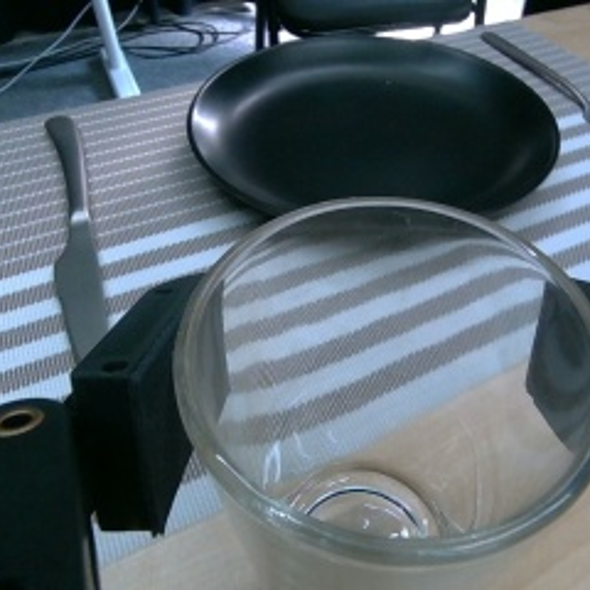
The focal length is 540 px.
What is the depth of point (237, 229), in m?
0.281
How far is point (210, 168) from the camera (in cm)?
27.5
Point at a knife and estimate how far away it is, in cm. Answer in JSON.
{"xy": [77, 269], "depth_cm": 25.4}
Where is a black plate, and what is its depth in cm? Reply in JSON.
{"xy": [338, 116], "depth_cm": 34.2}
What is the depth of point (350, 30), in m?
0.976
